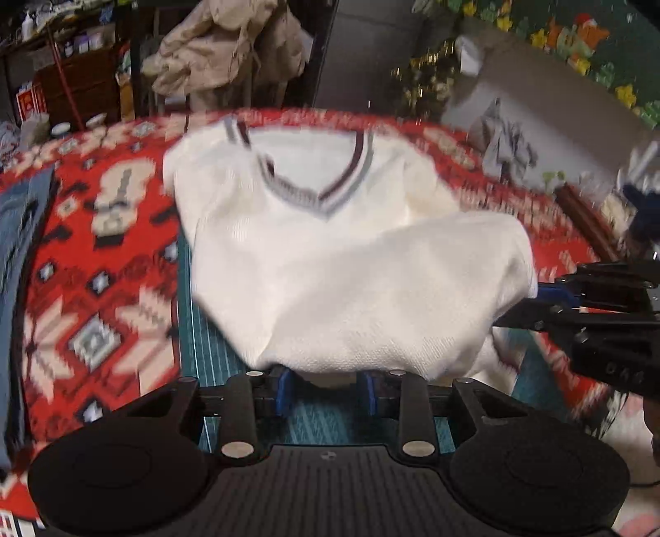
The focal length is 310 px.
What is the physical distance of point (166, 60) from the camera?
0.67 meters

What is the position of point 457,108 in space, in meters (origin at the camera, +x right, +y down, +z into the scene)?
(0.605, -0.842, 1.179)

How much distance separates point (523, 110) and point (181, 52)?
4.125 feet

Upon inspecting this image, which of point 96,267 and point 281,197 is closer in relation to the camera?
point 96,267

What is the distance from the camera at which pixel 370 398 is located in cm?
9.8

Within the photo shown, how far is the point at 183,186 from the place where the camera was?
0.23 m

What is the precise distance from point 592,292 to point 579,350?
0.06 meters

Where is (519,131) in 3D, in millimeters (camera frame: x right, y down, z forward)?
(333, -272, 412)

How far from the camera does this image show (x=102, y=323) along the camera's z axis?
0.559 feet

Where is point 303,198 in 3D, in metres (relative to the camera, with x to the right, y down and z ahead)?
(-0.024, -0.082, 0.274)

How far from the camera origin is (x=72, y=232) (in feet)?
0.68

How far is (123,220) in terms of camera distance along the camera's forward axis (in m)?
0.23

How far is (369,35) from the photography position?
1.11 m

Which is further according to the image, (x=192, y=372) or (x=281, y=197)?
(x=281, y=197)

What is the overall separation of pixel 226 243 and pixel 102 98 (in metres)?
1.64

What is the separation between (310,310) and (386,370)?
52 mm

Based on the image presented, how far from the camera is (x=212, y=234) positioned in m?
0.20

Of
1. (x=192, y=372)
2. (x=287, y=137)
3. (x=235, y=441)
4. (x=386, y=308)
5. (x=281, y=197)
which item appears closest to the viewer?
(x=235, y=441)

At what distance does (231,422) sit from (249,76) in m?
1.09

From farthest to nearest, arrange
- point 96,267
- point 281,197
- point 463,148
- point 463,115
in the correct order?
point 463,115 > point 463,148 > point 281,197 > point 96,267

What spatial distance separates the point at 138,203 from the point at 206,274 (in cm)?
14.3

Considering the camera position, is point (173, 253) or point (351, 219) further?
point (351, 219)

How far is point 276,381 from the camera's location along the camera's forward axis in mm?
104
